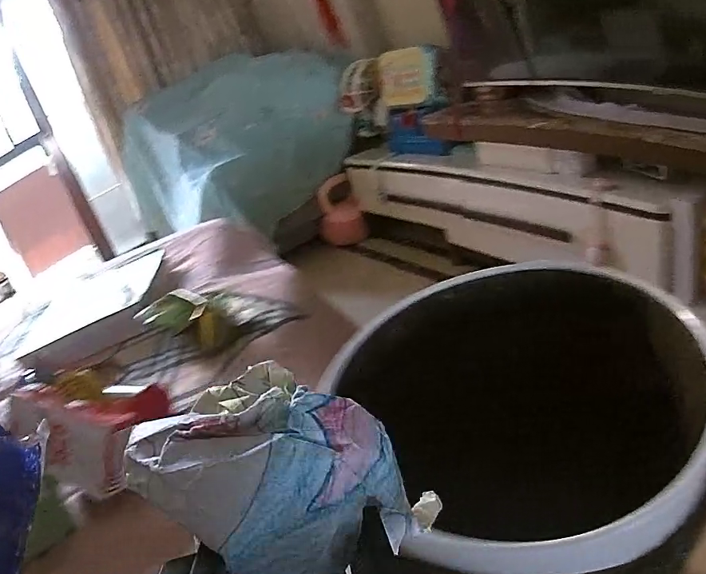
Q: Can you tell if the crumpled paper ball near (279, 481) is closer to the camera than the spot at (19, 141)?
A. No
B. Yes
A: B
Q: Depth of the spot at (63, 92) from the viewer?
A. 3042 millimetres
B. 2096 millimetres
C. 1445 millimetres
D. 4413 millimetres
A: B
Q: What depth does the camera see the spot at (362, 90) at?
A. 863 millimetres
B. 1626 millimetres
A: B
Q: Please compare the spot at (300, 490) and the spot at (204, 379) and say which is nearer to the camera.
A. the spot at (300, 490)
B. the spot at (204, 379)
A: A
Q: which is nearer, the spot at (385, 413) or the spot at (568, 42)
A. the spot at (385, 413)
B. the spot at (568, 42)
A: A
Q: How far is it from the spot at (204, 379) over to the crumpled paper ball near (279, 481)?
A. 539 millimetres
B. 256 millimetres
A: B
